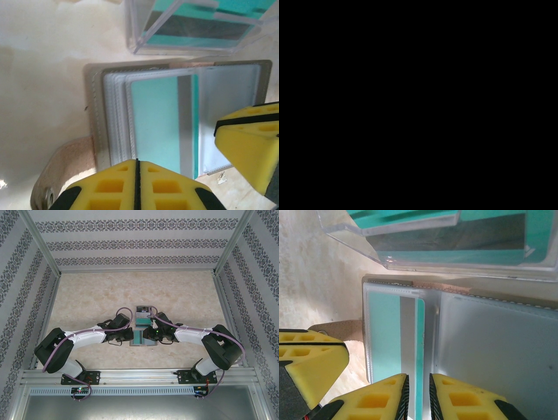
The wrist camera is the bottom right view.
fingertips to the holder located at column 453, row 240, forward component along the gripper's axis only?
0.014 m ahead.
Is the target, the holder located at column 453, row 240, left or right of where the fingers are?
Right, as far as I can tell.
